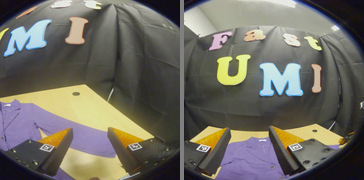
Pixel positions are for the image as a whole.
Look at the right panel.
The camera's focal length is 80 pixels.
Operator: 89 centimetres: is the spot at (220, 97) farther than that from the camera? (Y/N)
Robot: N.
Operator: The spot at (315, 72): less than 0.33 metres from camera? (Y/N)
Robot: N.
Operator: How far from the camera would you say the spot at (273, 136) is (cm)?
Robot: 10.8 centimetres.
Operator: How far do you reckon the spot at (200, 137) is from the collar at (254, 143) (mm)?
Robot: 437 millimetres.
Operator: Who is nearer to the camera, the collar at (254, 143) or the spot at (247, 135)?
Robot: The collar at (254, 143).
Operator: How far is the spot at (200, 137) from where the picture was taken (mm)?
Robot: 309 millimetres.
